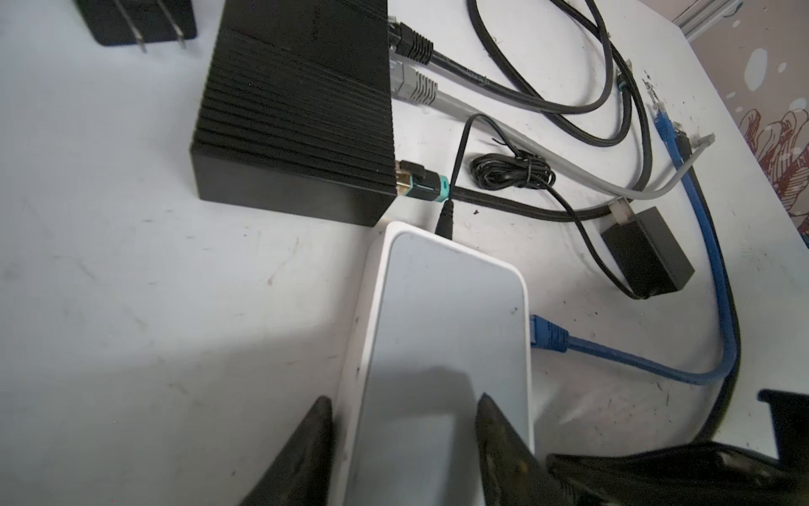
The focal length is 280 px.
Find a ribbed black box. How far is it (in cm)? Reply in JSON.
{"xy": [293, 144], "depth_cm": 9.4}
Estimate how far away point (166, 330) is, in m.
0.088
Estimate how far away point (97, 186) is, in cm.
9.2
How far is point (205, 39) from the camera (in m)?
0.124
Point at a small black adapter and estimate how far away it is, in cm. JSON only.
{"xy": [650, 257], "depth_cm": 18.6}
